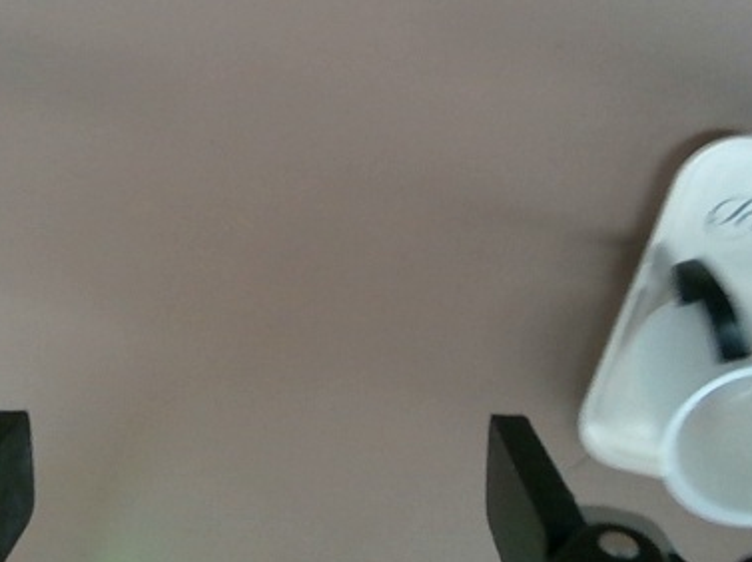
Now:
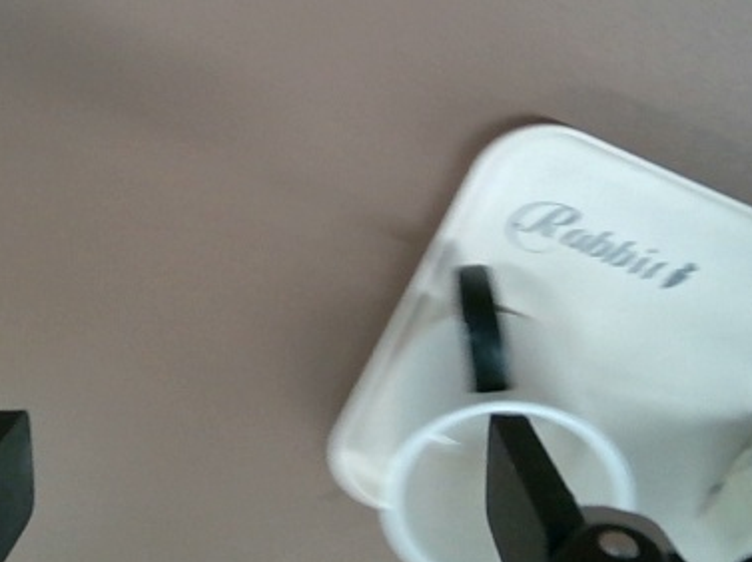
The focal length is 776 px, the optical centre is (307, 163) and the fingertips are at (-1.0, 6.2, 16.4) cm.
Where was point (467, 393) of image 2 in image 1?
[717, 365]
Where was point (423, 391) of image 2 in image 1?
[661, 367]
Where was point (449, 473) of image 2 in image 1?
[714, 431]
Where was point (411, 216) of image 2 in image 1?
[623, 226]
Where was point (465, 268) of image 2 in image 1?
[682, 263]
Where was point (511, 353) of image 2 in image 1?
[744, 327]
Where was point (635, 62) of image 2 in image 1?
out of view
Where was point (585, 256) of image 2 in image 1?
out of view
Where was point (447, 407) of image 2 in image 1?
[703, 378]
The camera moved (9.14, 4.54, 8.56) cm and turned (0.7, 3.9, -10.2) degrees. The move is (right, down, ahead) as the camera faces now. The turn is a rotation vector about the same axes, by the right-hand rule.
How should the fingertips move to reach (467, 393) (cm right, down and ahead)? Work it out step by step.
In image 1: (717, 365)
Lens distortion: small
With the camera's turn undone = (717, 365) rotated by (-0.7, -3.9, 10.2) degrees = (612, 432)
Parallax in x = 612 - 467 = 145 px
Pixels from centre = 612 - 307 = 305 px
Depth = (focal length * move right - pixels from centre * move ahead) / parallax = (776 * 9.14 - 305 * 8.56) / 145 = (7092.64 - 2610.8) / 145 = 4481.84 / 145 = 30.9 cm
Right of the camera = (x - centre x) * depth / focal length = (467 - 307) * 30.9 / 776 = 6.4 cm
Down from the camera = (y - centre y) * depth / focal length = (393 - 163) * 30.9 / 776 = 9.2 cm
Offset = (right, down, depth) - fingertips = (6.4, 9.2, 30.9) - (-1.0, 6.2, 16.4) = (7.4, 3.0, 14.5) cm
Between the fingers? no
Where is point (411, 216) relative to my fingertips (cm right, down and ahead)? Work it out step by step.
In image 1: (623, 226)
Lens distortion: small
With the camera's turn undone = (623, 226) rotated by (-0.7, -3.9, 10.2) degrees = (547, 283)
Parallax in x = 547 - 411 = 136 px
Pixels from centre = 547 - 307 = 240 px
Depth = (focal length * move right - pixels from centre * move ahead) / parallax = (776 * 9.14 - 240 * 8.56) / 136 = (7092.64 - 2054.4) / 136 = 5038.24 / 136 = 37.0 cm
Right of the camera = (x - centre x) * depth / focal length = (411 - 307) * 37.0 / 776 = 5.0 cm
Down from the camera = (y - centre y) * depth / focal length = (216 - 163) * 37.0 / 776 = 2.5 cm
Offset = (right, down, depth) - fingertips = (5.0, 2.5, 37.0) - (-1.0, 6.2, 16.4) = (6.0, -3.7, 20.6) cm
Between the fingers? no
